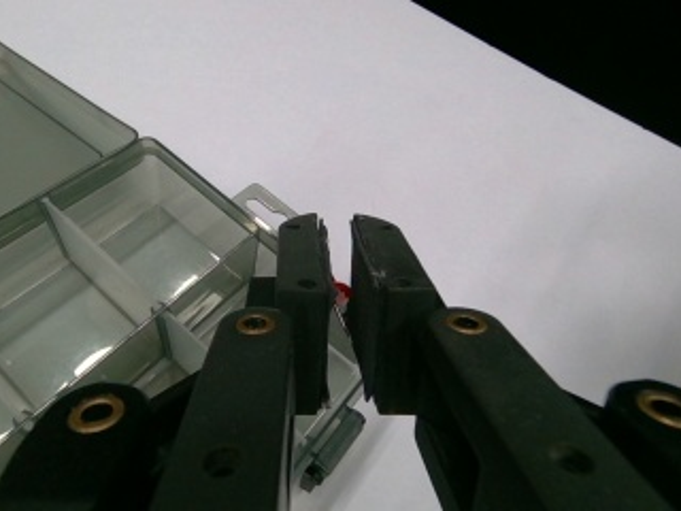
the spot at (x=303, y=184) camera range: 25 cm
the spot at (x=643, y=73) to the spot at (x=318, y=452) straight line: 44 cm
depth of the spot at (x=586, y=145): 32 cm
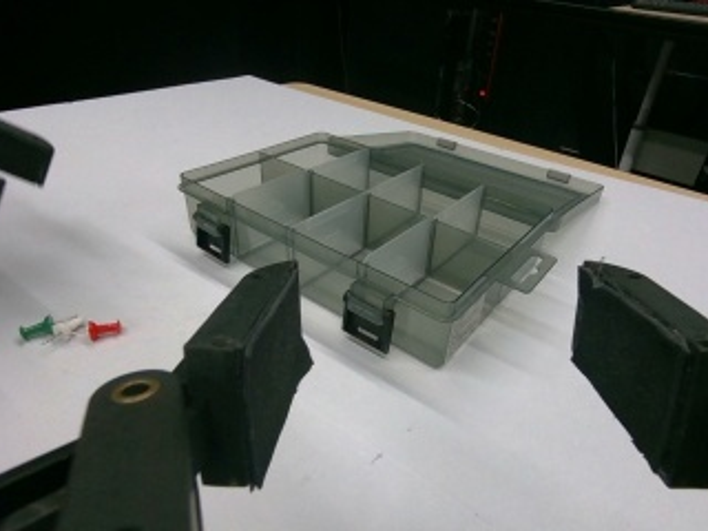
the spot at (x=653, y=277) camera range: 30 cm
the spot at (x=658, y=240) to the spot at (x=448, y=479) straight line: 27 cm
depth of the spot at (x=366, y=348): 24 cm
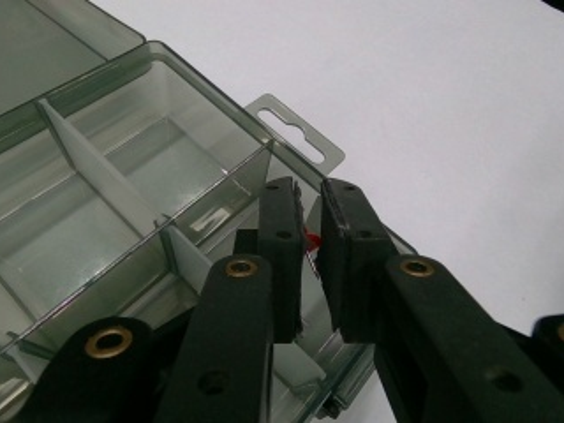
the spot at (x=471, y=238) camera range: 18 cm
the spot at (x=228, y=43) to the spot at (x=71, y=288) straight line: 15 cm
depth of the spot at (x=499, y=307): 16 cm
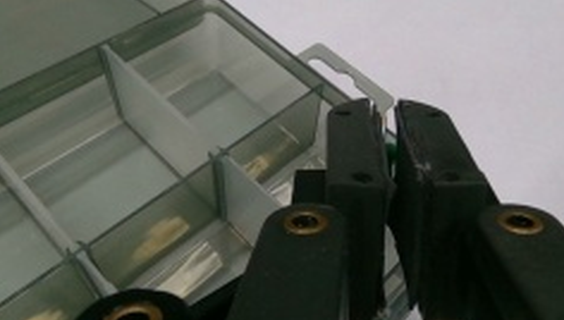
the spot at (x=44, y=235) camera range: 19 cm
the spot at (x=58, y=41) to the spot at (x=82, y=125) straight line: 5 cm
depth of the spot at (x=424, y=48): 26 cm
